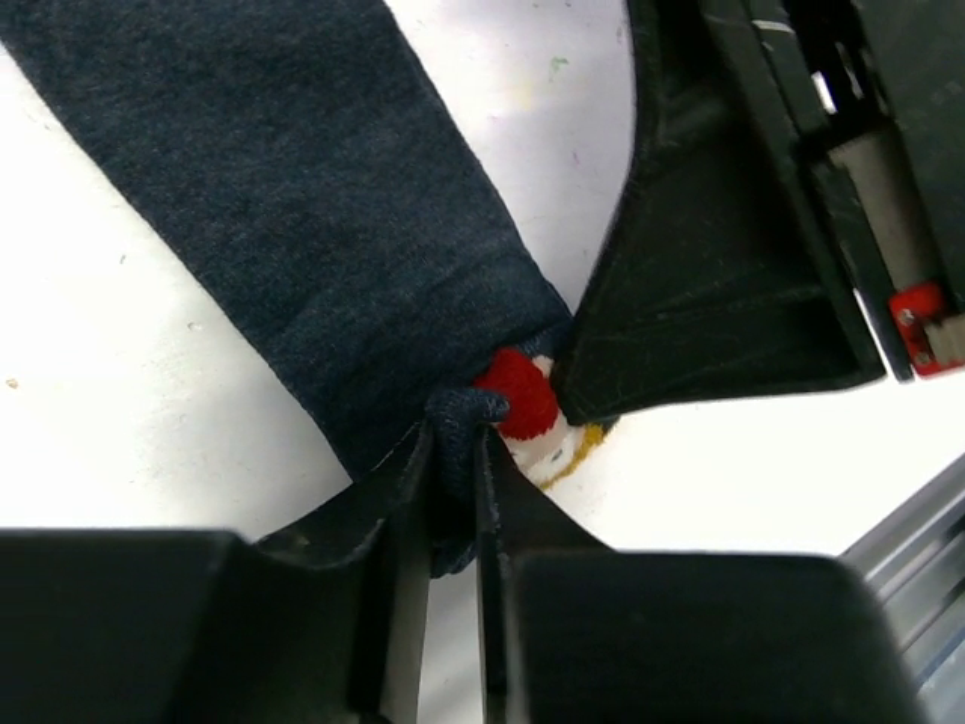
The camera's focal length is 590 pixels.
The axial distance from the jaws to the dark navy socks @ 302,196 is 1.8 inches.
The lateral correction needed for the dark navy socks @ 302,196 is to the left.
